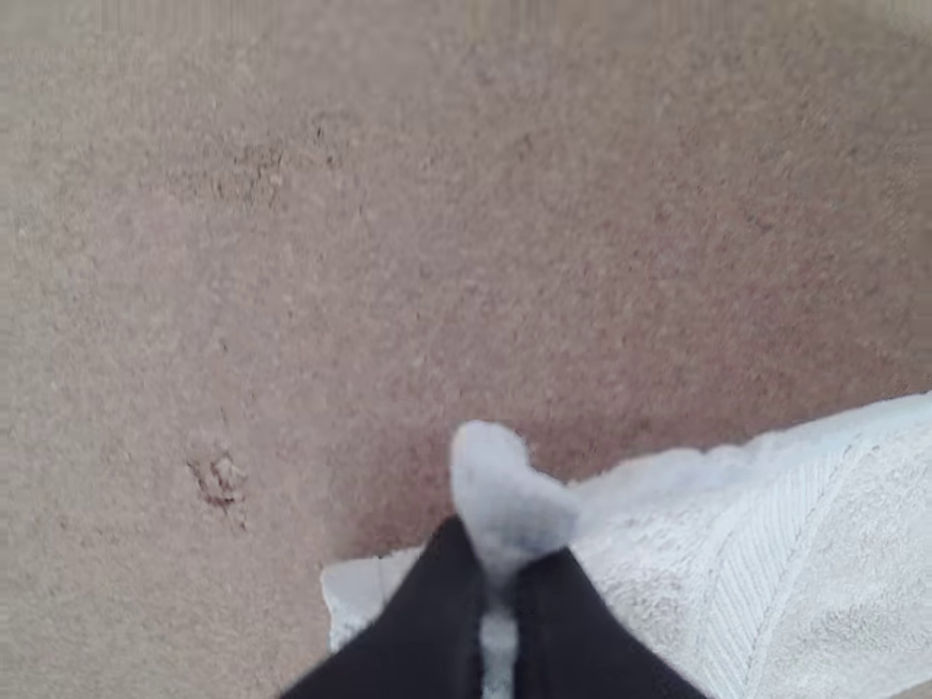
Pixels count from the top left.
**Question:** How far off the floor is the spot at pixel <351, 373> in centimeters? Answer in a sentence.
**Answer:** Its height is 0.0 cm.

